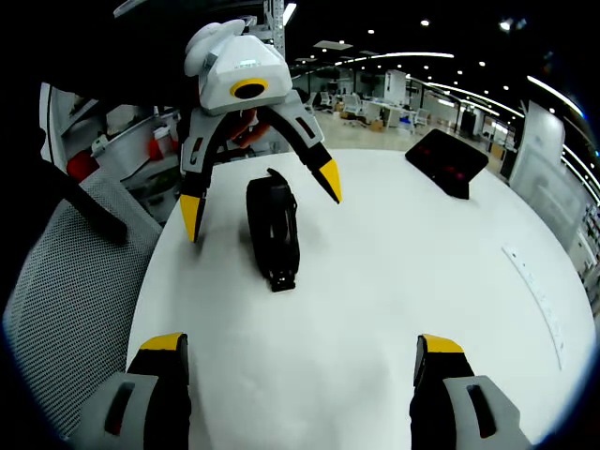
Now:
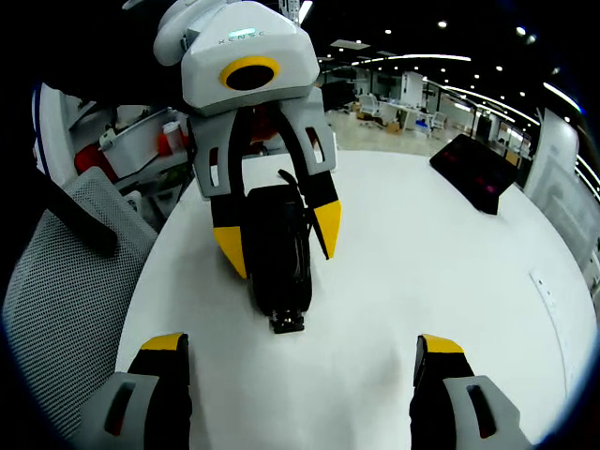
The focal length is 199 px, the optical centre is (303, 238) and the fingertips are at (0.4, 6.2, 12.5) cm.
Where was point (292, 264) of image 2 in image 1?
[283, 232]
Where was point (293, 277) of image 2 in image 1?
[286, 244]
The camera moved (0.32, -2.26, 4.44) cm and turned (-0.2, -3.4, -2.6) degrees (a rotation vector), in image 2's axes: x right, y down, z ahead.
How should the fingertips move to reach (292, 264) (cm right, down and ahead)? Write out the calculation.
Match in image 1: (283, 232)
Lens distortion: small
Without the rotation = (283, 232) rotated by (0.2, 3.4, 2.6) degrees = (295, 231)
Disparity in y = 231 − 264 = -33 px
Pixels from centre = 231 − 238 = -7 px
Depth = (focal length × move down − pixels from centre × move ahead) ÷ disparity = (199 × (-2.26) − (-7) × 4.44) ÷ (-33) = (-449.74 − (-31.08)) ÷ (-33) = -418.66 ÷ (-33) = 12.7 cm
Right of the camera = (x − centre x) × depth ÷ focal length = (292 − 303) × 12.7 ÷ 199 = -0.7 cm
Down from the camera = (y − centre y) × depth ÷ focal length = (264 − 238) × 12.7 ÷ 199 = 1.7 cm
Offset = (right, down, depth) − fingertips = (-0.7, 1.7, 12.7) − (0.4, 6.2, 12.5) = (-1.1, -4.5, 0.2) cm
Would closing now pinch that exact spot? no
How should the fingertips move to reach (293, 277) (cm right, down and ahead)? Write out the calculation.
Match in image 1: (286, 244)
Lens distortion: small
Without the rotation = (286, 244) rotated by (0.2, 3.4, 2.6) degrees = (298, 243)
Disparity in y = 243 − 277 = -34 px
Pixels from centre = 243 − 238 = 5 px
Depth = (focal length × move down − pixels from centre × move ahead) ÷ disparity = (199 × (-2.26) − 5 × 4.44) ÷ (-34) = (-449.74 − 22.2) ÷ (-34) = -471.94 ÷ (-34) = 13.9 cm
Right of the camera = (x − centre x) × depth ÷ focal length = (293 − 303) × 13.9 ÷ 199 = -0.7 cm
Down from the camera = (y − centre y) × depth ÷ focal length = (277 − 238) × 13.9 ÷ 199 = 2.7 cm
Offset = (right, down, depth) − fingertips = (-0.7, 2.7, 13.9) − (0.4, 6.2, 12.5) = (-1.1, -3.5, 1.4) cm
Would closing now pinch that exact spot? no
